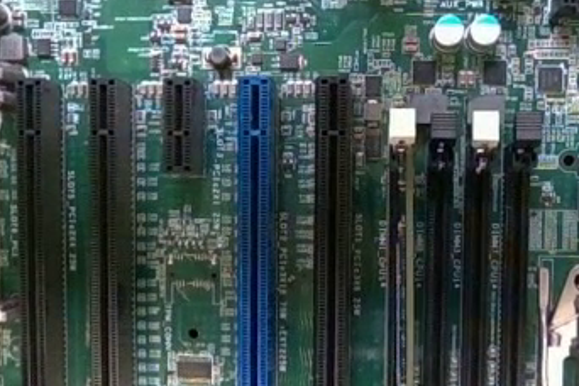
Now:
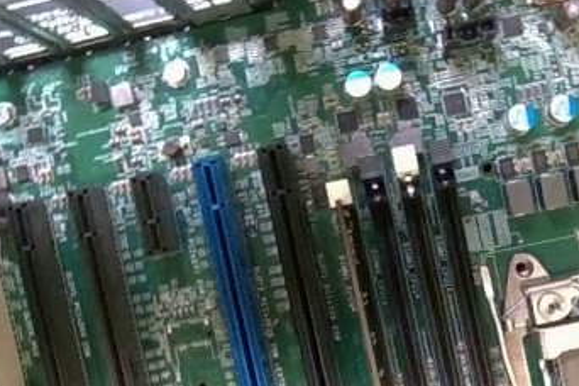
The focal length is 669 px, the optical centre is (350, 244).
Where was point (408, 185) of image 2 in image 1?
[480, 158]
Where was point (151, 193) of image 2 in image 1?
[185, 101]
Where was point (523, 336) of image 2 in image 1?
[566, 356]
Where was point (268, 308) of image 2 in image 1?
[286, 262]
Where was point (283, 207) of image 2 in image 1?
[332, 151]
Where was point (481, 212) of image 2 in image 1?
[550, 208]
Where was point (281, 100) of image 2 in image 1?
[355, 31]
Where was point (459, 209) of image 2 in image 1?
[528, 198]
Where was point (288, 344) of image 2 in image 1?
[300, 307]
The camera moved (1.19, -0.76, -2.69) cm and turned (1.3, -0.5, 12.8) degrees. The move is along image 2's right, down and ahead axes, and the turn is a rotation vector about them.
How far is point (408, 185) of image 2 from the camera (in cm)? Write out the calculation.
Match in image 1: (480, 158)
Lens distortion: small
Without the rotation = (480, 158) rotated by (-1.3, 0.5, -12.8) degrees = (465, 146)
Parallax in x = 465 − 408 = 57 px
Pixels from centre = 465 − 350 = 115 px
Depth = (focal length × move right − pixels from centre × move ahead) / parallax = (669 × 1.19 − 115 × (-2.69)) / 57 = (796.11 − (-309.35)) / 57 = 1105.46 / 57 = 19.4 cm
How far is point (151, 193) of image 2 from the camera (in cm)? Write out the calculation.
Match in image 1: (185, 101)
Lens distortion: small
Without the rotation = (185, 101) rotated by (-1.3, 0.5, -12.8) degrees = (166, 156)
Parallax in y = 156 − 193 = -37 px
Pixels from centre = 156 − 244 = -88 px
Depth = (focal length × move down − pixels from centre × move ahead) / parallax = (669 × (-0.76) − (-88) × (-2.69)) / (-37) = (-508.44 − 236.72) / (-37) = -745.16 / (-37) = 20.1 cm
